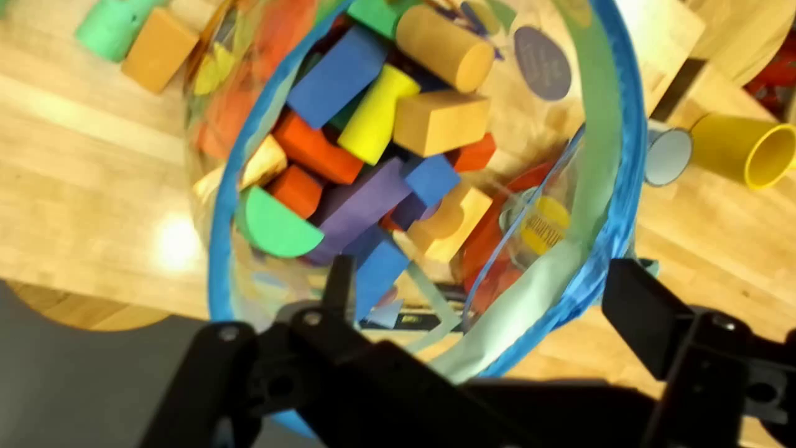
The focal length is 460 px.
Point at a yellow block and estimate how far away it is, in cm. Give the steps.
Position in the image: (380, 116)
Endpoints: (354, 155), (404, 73)
Span in the image = sqrt((404 - 354)^2 + (155 - 73)^2) = 96 px
Real span: about 7.6 cm
Distance = focal length * real span / span in the image = 460 * 7.6 / 96 = 36.4 cm
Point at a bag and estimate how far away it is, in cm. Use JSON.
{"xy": [630, 123], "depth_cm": 23.3}
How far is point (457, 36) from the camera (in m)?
0.333
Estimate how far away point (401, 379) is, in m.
0.086
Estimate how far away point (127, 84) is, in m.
0.429
